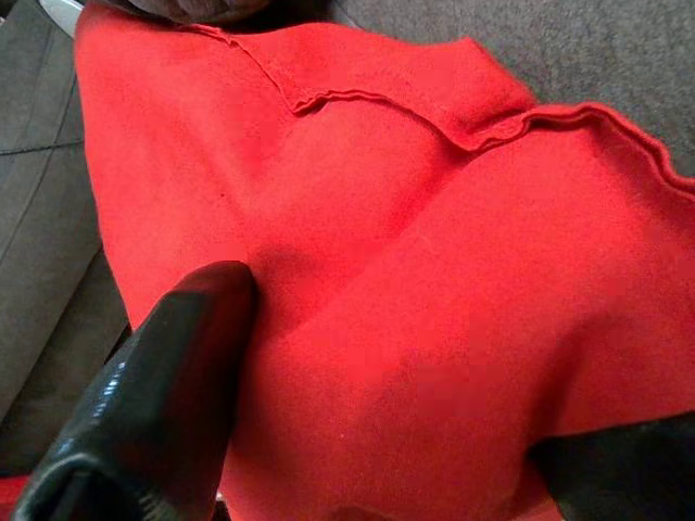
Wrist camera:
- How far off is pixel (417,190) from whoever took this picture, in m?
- 0.08 m
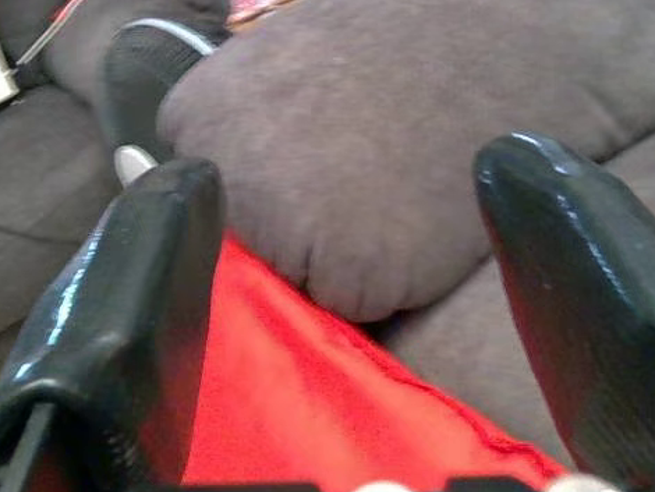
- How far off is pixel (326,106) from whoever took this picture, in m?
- 0.36 m
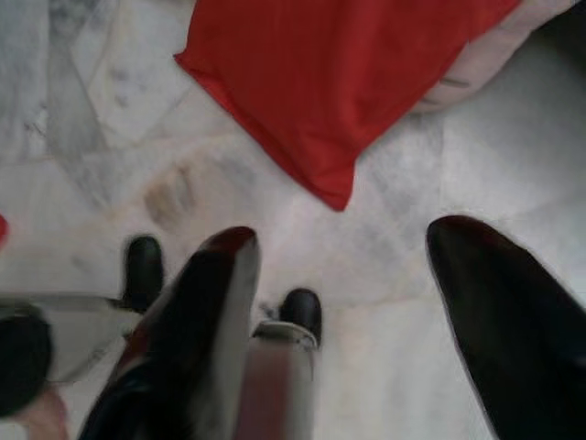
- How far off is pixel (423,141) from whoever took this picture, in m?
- 0.61 m
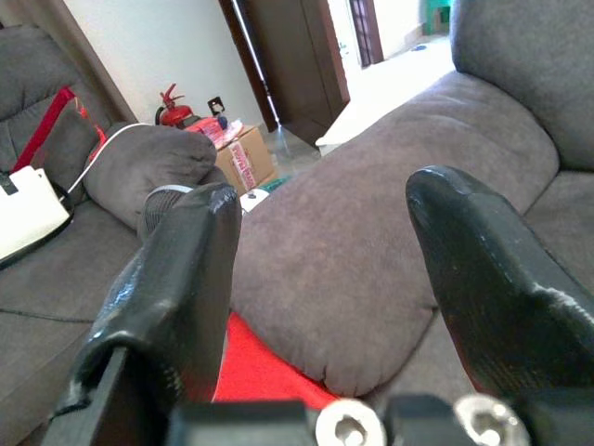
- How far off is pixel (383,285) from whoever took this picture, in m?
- 0.43 m
